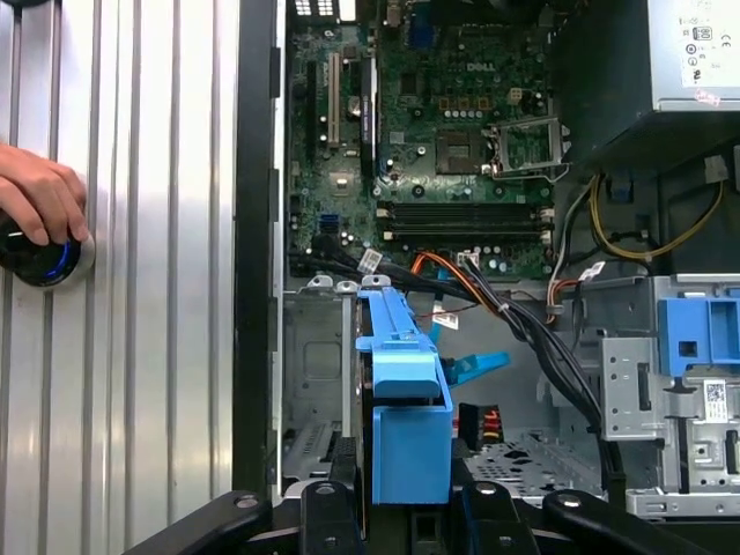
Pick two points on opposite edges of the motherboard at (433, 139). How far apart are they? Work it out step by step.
Physical size ≈ 24.2 cm
Edges: (291, 134), (558, 144)
Size in pixels = √((558 - 291)² + (144 - 134)²) = 267 px
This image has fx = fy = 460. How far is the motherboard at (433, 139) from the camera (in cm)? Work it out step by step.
Distance from the camera = focal length · physical size / size in pixels = 460 · 24.2 / 267 = 41.7 cm
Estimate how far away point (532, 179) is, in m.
0.43
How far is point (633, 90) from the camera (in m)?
0.31
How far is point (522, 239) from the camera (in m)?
0.42
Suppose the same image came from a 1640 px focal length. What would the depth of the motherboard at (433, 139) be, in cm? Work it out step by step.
Distance from the camera = focal length · physical size / size in pixels = 1640 · 24.2 / 267 = 148.6 cm
